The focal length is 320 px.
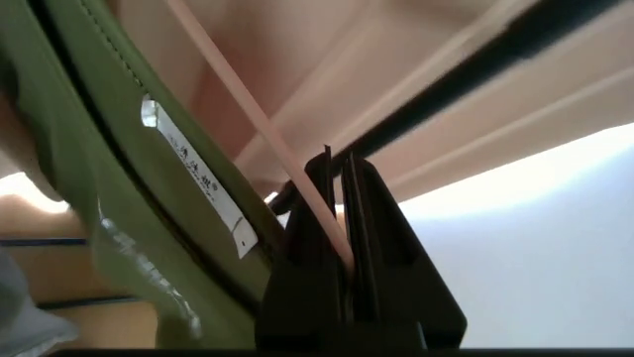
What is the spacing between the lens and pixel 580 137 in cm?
78.0

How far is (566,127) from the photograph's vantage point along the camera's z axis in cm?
74.0
